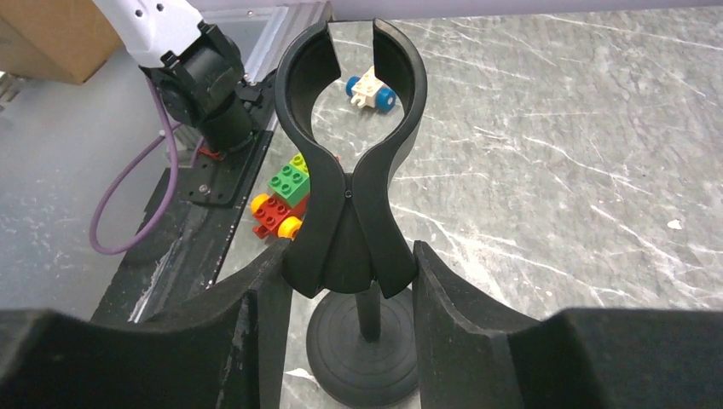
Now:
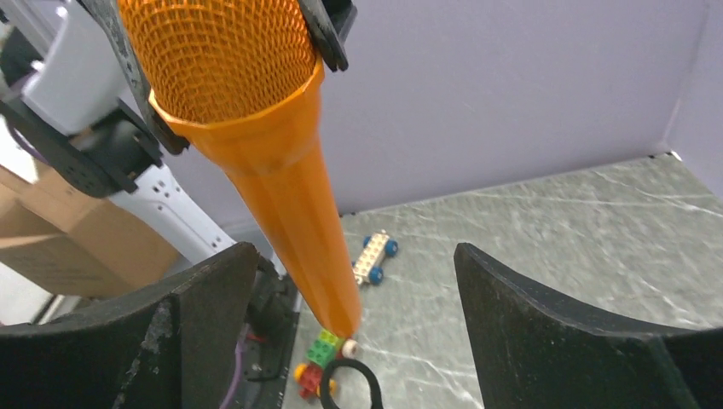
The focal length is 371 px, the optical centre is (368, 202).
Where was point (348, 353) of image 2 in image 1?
hidden
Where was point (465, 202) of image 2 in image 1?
[532, 25]
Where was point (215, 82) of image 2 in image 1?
moved
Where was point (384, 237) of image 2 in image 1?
hidden
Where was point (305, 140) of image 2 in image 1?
out of view
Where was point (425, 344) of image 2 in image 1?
[437, 199]
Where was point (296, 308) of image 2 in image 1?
[269, 127]
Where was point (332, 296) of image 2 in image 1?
moved
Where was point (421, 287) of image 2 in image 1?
[445, 126]
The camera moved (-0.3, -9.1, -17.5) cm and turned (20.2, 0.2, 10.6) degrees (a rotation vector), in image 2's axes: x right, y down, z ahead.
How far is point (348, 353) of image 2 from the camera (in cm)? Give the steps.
In image 1: hidden, so can't triangulate
Estimated depth ~ 54.6 cm
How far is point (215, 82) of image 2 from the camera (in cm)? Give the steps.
In image 1: it moved, so can't triangulate
Estimated depth ~ 8.8 cm
